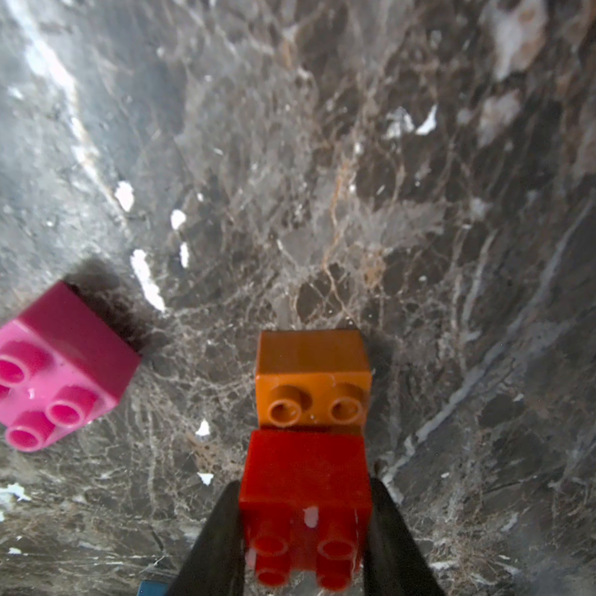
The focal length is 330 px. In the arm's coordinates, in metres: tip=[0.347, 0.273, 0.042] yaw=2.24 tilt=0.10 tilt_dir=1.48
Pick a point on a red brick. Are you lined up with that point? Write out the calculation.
Red brick: at (306, 508)
Spot straight below the gripper: (300, 497)
Gap right in the image ≈ 0.001 m
Gap up in the image ≈ 0.012 m (measured in the arm's xy plane; from this camera angle, the point appears below the landing spot)
Image right, in the arm's axes = (cos(yaw), sin(yaw)) = (cos(2.24), sin(2.24)) = (-0.620, 0.784)
Image up, in the arm's axes = (-sin(yaw), cos(yaw)) = (-0.784, -0.620)
Move = gap right × image right + gap up × image up = 0.001 × (-0.620, 0.784) + 0.012 × (-0.784, -0.620) = (-0.010, -0.007) m
New position = tip + move = (0.347, 0.273) + (-0.010, -0.007) = (0.337, 0.266) m
Length of the move = √((-0.010)² + (-0.007)²) = 0.012 m
Lined up (within 0.02 m)? 0.012 < 0.02, so yes
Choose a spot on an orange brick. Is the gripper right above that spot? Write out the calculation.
Orange brick: at (313, 371)
Spot straight below the gripper: (300, 497)
Gap right in the image ≈ 0.004 m
Gap up in the image ≈ 0.033 m
Image right, in the arm's axes = (cos(yaw), sin(yaw)) = (cos(2.24), sin(2.24)) = (-0.620, 0.784)
Image up, in the arm's axes = (-sin(yaw), cos(yaw)) = (-0.784, -0.620)
Move = gap right × image right + gap up × image up = 0.004 × (-0.620, 0.784) + 0.033 × (-0.784, -0.620) = (-0.028, -0.017) m
New position = tip + move = (0.347, 0.273) + (-0.028, -0.017) = (0.319, 0.256) m
Length of the move = √((-0.028)² + (-0.017)²) = 0.033 m
Lined up (within 0.02 m)? 0.033 ≥ 0.02, so no
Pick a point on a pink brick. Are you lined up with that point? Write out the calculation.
Pink brick: at (43, 366)
Spot straight below the gripper: (300, 497)
Gap right in the image ≈ -0.064 m
Gap up in the image ≈ 0.037 m
Image right, in the arm's axes = (cos(yaw), sin(yaw)) = (cos(2.24), sin(2.24)) = (-0.620, 0.784)
Image up, in the arm's axes = (-sin(yaw), cos(yaw)) = (-0.784, -0.620)
Move = gap right × image right + gap up × image up = -0.064 × (-0.620, 0.784) + 0.037 × (-0.784, -0.620) = (0.011, -0.073) m
New position = tip + move = (0.347, 0.273) + (0.011, -0.073) = (0.358, 0.200) m
Length of the move = √(0.011² + (-0.073)²) = 0.074 m
Lined up (within 0.02 m)? 0.074 ≥ 0.02, so no
